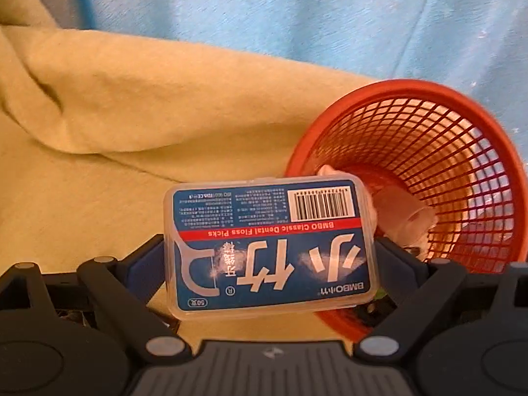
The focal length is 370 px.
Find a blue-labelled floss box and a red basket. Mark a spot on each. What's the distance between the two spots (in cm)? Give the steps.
Blue-labelled floss box: at (270, 245), depth ≈ 12.6 cm
Red basket: at (468, 156), depth ≈ 31.9 cm
Offset across the image ≈ 18.8 cm
Depth offset = 31.9 − 12.6 = 19.3 cm
Total distance = √(offset across the image² + depth offset²) = √(18.8² + 19.3²) = 26.9 cm
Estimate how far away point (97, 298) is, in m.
0.077
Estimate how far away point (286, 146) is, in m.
0.390
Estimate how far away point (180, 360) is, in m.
0.060
